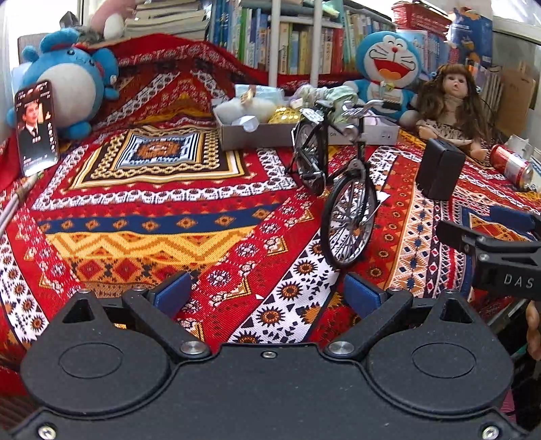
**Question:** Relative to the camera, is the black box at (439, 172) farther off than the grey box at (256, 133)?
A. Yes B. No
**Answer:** B

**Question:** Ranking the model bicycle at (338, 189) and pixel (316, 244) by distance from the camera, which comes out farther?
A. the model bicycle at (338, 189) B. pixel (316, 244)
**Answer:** B

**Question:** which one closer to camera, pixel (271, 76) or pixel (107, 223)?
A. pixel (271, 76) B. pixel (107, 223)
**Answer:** B

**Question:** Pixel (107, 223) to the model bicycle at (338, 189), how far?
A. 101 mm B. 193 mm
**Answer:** B

